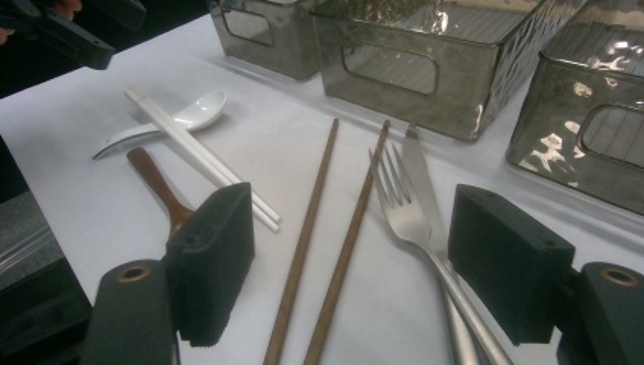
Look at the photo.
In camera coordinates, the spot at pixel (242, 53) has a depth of 38.9 cm.
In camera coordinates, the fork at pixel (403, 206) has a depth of 20.5 cm.
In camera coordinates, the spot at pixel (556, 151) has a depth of 19.5 cm.
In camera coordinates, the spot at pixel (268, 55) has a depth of 35.4 cm.
